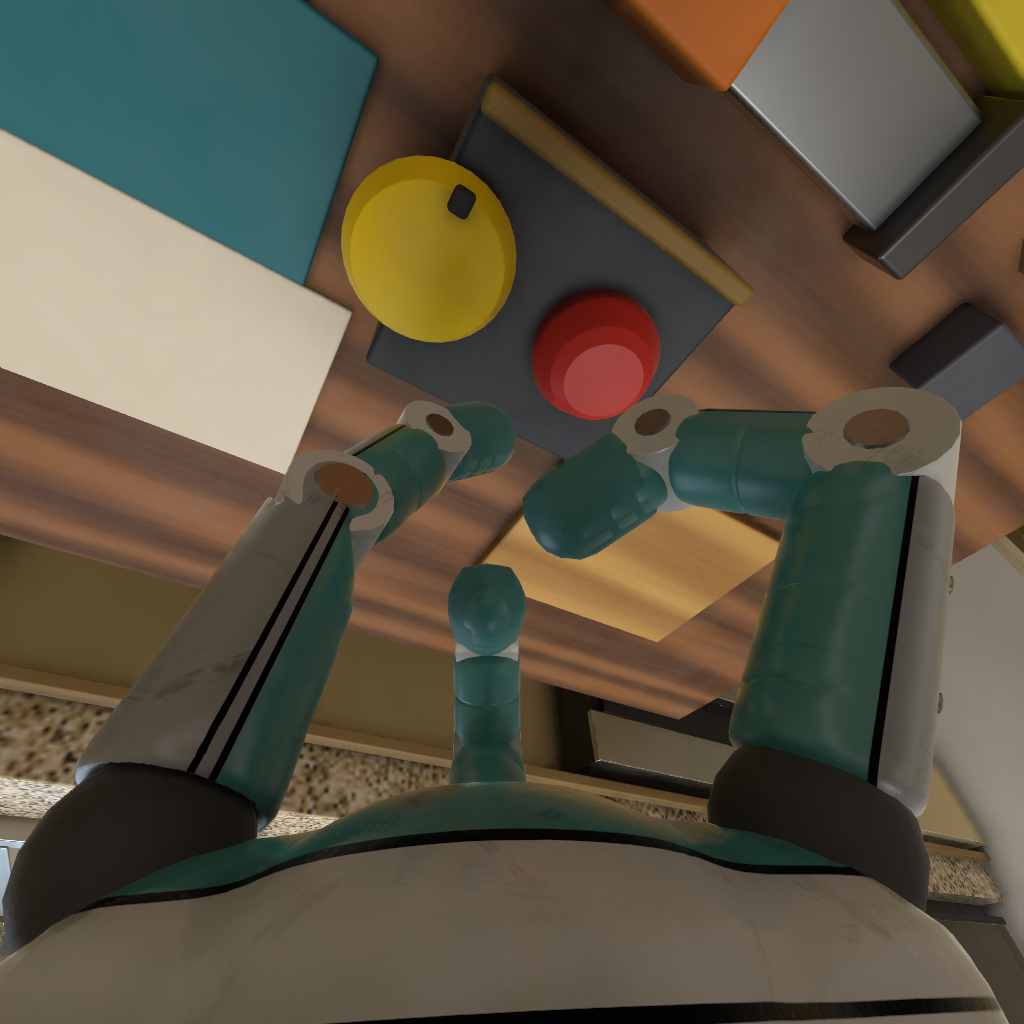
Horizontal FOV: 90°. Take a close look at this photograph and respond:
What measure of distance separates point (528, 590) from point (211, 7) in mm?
286

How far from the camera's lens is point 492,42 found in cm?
15.7

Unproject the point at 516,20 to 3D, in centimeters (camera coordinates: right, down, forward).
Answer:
(0.1, -14.9, 15.4)

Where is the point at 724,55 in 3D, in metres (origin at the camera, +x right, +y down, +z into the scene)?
(0.052, -0.113, 0.125)

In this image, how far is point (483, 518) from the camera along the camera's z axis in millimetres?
298

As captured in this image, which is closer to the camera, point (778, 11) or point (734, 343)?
point (778, 11)

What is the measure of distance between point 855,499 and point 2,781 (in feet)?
1.672

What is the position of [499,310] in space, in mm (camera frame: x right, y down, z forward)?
(-4, -65, 163)

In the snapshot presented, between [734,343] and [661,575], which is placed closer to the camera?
[734,343]

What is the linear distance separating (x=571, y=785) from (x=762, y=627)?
1.877 ft

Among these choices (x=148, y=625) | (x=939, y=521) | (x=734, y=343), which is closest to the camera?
(x=939, y=521)

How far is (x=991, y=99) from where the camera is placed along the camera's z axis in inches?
6.50

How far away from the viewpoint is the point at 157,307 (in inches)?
8.06

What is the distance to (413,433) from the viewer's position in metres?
0.103

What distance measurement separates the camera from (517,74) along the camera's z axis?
163mm

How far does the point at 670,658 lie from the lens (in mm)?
417

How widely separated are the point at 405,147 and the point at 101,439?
201mm

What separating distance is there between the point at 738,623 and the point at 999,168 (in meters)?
0.296

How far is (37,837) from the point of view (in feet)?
0.141

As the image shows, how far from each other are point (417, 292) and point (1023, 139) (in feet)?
0.636

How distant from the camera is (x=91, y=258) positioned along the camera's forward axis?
191 millimetres

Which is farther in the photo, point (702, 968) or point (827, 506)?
point (827, 506)

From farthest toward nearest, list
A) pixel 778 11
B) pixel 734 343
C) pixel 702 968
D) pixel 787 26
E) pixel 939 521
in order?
pixel 734 343 → pixel 787 26 → pixel 778 11 → pixel 939 521 → pixel 702 968
